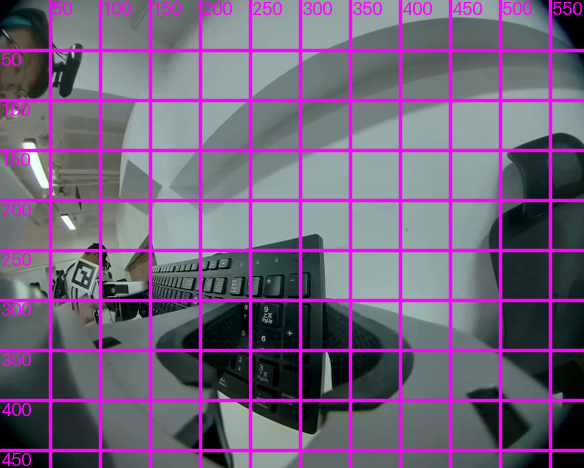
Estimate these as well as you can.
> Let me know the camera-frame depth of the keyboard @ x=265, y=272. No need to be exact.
About 4 inches.
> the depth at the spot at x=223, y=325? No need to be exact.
About 3 inches.
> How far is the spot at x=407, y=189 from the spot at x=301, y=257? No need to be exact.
About 15 inches.
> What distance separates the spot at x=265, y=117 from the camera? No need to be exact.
About 15 inches.
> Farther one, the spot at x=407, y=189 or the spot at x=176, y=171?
The spot at x=176, y=171.
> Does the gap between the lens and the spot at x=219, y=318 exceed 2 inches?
Yep.
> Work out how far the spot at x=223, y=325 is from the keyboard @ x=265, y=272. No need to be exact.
About 2 inches.
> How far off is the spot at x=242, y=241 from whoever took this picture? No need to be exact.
About 23 inches.
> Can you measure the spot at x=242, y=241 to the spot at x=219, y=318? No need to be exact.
About 21 inches.
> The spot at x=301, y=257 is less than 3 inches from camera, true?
Nope.
